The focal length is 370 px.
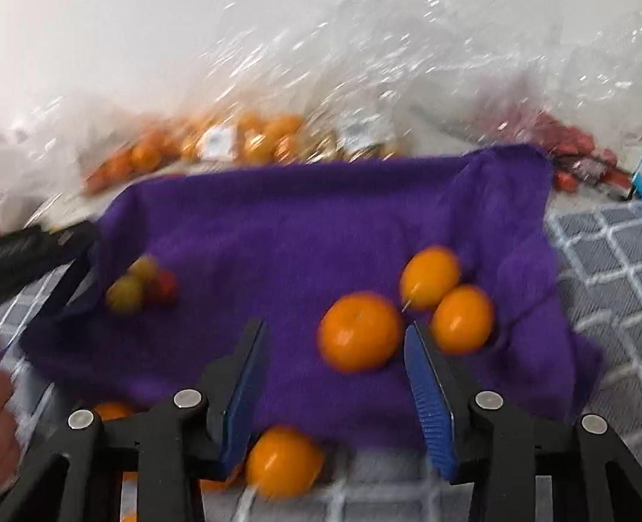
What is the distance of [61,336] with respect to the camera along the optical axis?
21.6cm

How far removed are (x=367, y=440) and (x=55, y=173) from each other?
433 mm

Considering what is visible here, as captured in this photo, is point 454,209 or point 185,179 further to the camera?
point 185,179

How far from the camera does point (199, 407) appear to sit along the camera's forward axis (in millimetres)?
75

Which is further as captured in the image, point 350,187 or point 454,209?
point 350,187

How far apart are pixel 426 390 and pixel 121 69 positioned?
22.28 inches

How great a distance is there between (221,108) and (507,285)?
0.354 meters

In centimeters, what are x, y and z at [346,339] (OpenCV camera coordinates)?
(1.2, 3.9, 17.7)

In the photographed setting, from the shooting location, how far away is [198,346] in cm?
21.7

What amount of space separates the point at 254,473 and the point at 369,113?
301mm

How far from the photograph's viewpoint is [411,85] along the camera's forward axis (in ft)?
0.925

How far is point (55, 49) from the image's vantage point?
0.409m

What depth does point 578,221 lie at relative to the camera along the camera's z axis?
23.7 cm

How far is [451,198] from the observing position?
0.836ft

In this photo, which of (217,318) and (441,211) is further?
(441,211)

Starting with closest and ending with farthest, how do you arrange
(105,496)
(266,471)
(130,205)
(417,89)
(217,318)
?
(105,496) < (266,471) < (217,318) < (417,89) < (130,205)

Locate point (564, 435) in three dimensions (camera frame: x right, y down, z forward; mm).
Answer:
(54, 41, 63)

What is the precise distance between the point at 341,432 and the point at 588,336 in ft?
0.484

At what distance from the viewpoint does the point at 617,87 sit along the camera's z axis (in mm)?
266

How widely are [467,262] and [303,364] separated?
0.123 meters

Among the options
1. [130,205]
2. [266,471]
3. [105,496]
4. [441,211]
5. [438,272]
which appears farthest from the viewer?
[130,205]

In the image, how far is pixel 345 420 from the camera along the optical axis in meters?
0.143

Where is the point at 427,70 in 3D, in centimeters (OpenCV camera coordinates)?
(8.9, -16.0, 26.9)
